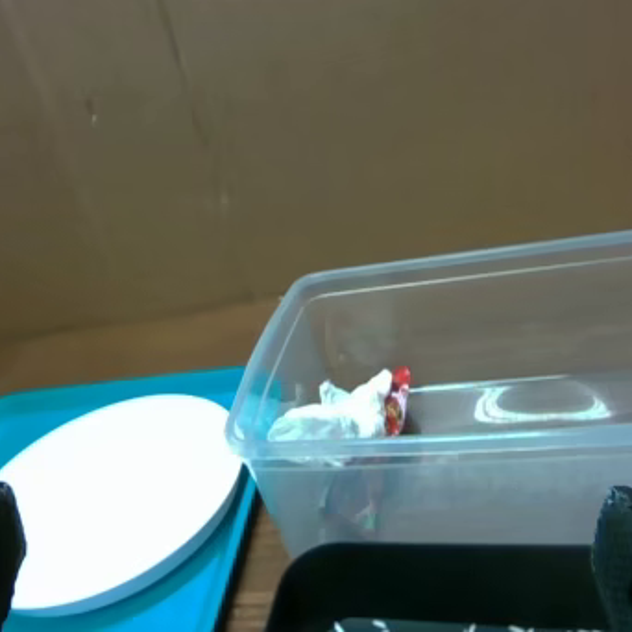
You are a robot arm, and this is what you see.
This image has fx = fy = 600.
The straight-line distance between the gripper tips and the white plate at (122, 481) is 35.4 centimetres.
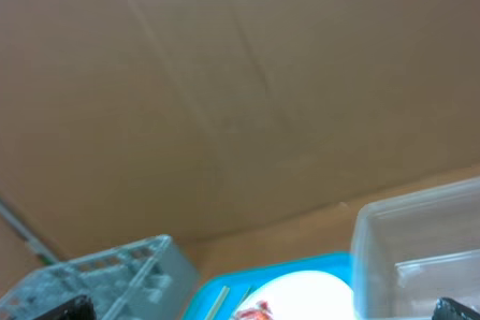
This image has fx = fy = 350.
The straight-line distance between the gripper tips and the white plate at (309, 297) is 40.2 centimetres.
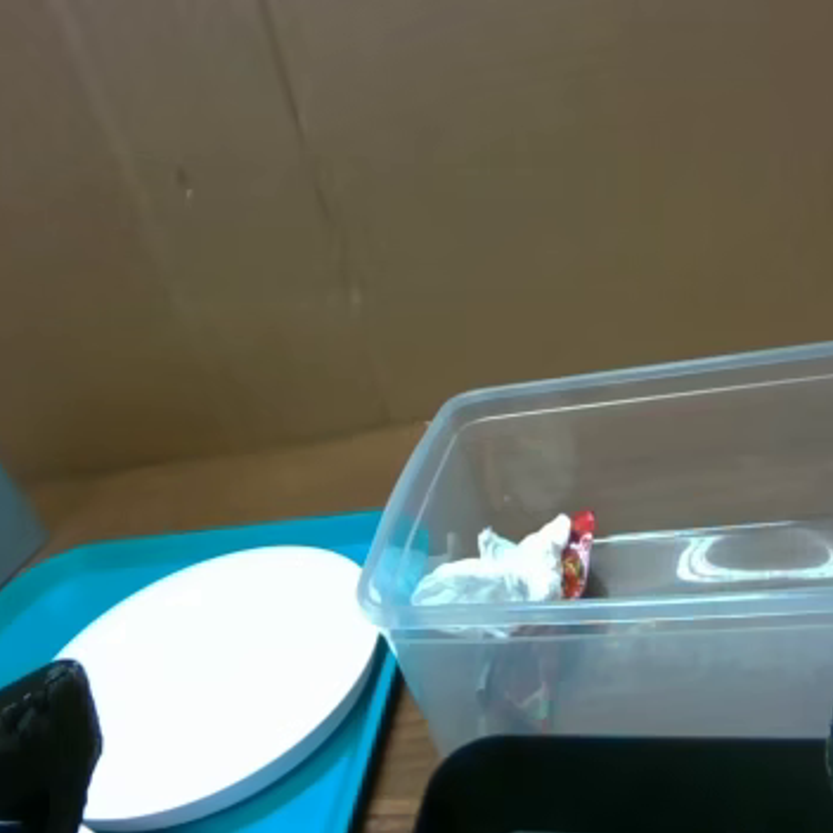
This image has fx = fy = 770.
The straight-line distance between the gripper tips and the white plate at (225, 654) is 35.6 centimetres.
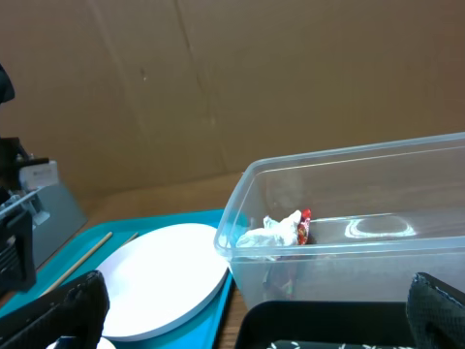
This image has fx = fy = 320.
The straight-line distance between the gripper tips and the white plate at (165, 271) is 34.5 centimetres.
